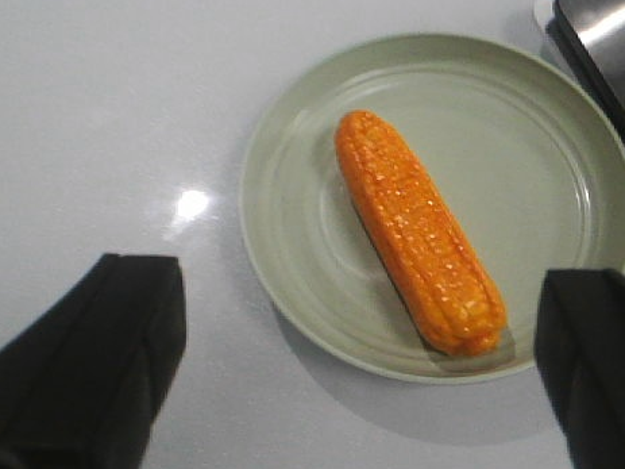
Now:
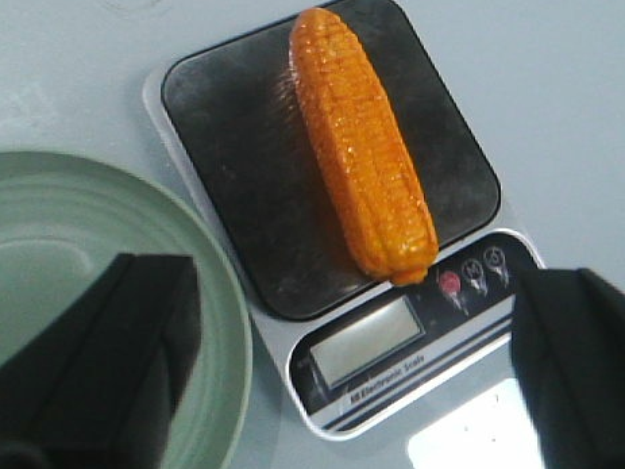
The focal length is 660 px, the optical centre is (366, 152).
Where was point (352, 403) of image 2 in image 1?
out of view
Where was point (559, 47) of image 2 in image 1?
out of view
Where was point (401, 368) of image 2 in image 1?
out of view
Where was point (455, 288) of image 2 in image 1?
out of view
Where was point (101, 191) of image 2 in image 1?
[495, 76]
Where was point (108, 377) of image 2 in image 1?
on the gripper
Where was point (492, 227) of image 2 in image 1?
out of view
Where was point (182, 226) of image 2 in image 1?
[567, 102]
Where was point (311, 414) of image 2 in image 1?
out of view
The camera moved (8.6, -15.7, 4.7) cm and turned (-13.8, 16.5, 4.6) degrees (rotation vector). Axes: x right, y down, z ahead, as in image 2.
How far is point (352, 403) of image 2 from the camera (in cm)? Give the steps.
Match in image 1: out of view, so can't triangulate
Depth ≈ 31.2 cm
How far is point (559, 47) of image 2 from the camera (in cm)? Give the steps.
Match in image 1: out of view, so can't triangulate
Depth ≈ 43.0 cm
